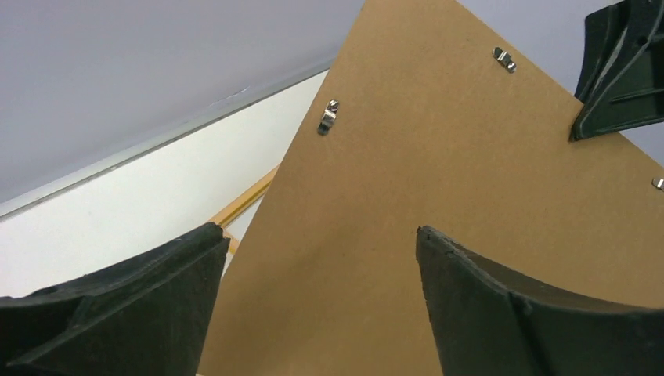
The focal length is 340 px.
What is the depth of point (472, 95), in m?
0.24
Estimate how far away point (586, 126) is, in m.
0.25
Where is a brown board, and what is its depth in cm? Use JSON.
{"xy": [445, 153], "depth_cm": 24.0}
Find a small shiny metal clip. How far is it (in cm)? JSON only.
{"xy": [501, 55], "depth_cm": 23.6}
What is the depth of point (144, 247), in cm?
52.4
